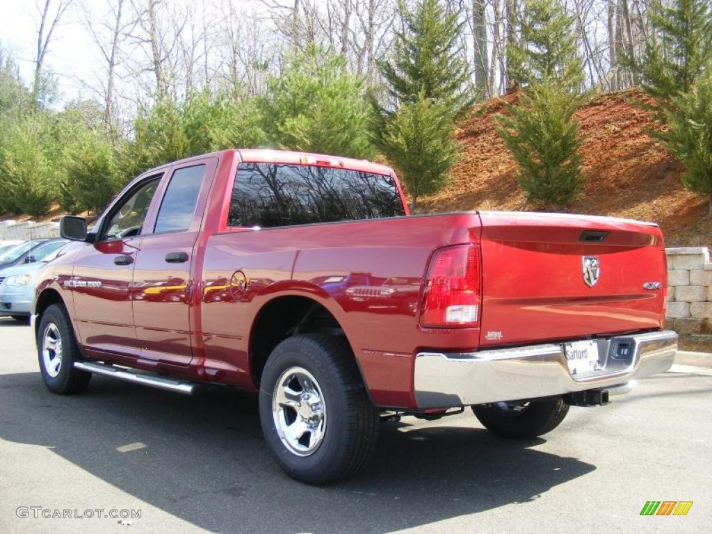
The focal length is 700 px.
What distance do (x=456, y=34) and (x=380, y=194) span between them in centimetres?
1254

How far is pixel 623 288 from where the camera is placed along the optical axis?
411cm

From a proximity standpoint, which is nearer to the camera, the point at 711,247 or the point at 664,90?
the point at 711,247

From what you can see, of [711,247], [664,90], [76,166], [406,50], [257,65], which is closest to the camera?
[711,247]

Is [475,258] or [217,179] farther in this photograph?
[217,179]

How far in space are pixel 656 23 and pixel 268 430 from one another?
12756 millimetres

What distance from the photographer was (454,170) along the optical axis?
18344mm

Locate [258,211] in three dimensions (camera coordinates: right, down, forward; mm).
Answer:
(-702, -402, 5055)

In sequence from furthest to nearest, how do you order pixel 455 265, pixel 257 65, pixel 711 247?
pixel 257 65 > pixel 711 247 > pixel 455 265

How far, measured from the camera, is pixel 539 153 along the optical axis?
14.1 m

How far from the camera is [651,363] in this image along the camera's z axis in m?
4.11

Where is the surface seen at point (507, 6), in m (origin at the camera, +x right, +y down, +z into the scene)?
(5.41, -9.31, 25.16)

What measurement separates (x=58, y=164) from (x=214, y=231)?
3184cm

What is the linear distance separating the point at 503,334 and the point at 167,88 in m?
29.2

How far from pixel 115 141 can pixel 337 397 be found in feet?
129

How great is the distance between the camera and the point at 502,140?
18.8m

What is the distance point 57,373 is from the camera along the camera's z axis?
6.61m

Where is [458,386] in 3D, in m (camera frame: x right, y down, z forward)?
(0.49, 0.57, 3.34)

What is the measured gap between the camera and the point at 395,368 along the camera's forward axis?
139 inches

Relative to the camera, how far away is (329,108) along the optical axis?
1684cm

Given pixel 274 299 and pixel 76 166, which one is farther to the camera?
pixel 76 166

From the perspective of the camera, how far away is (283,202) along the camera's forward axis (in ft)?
17.0

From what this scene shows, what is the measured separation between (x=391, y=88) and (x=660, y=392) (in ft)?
45.5
